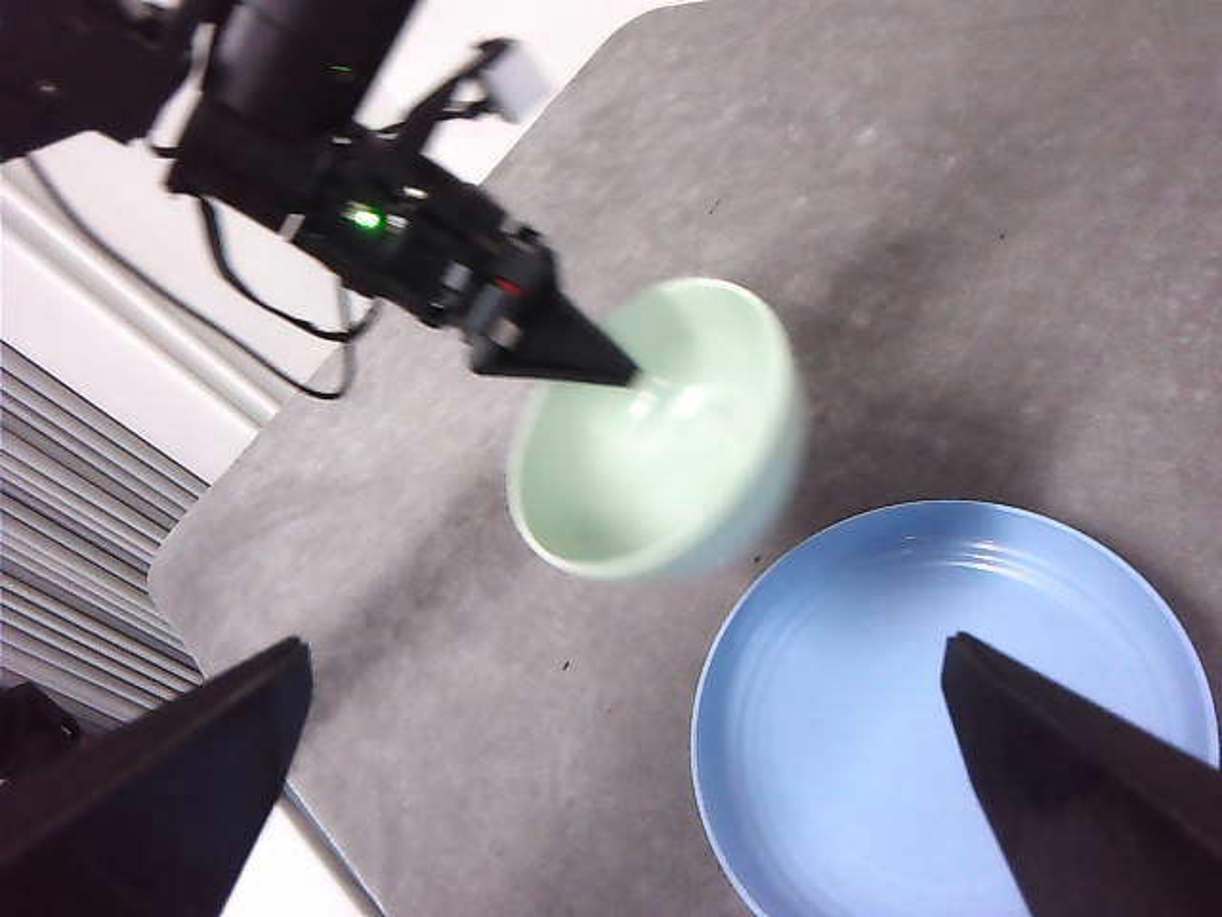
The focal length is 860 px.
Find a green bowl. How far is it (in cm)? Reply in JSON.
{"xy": [659, 476], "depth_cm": 42.2}
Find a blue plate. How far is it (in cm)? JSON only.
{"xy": [833, 791], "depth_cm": 36.1}
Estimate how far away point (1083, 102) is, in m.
0.528
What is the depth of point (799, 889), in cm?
34.1
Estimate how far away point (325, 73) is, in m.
0.308
